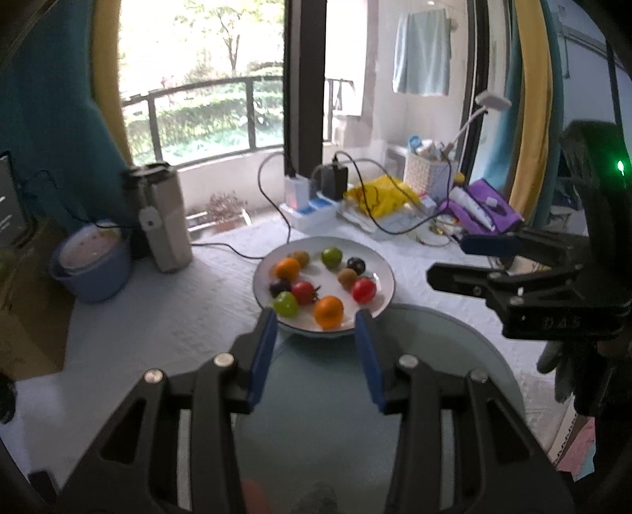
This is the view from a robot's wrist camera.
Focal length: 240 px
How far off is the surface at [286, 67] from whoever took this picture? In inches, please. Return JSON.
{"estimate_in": 15.5}
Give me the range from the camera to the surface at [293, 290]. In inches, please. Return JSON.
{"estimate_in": 11.1}
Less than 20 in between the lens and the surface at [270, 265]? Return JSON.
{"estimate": true}
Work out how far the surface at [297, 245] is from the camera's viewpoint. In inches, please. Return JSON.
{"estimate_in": 14.1}
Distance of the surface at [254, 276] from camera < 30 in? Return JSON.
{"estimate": true}
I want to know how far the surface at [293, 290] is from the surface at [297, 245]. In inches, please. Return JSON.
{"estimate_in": 3.7}
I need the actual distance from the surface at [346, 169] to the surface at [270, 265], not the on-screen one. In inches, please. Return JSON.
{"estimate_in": 9.9}
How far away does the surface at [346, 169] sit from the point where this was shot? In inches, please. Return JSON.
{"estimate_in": 17.6}
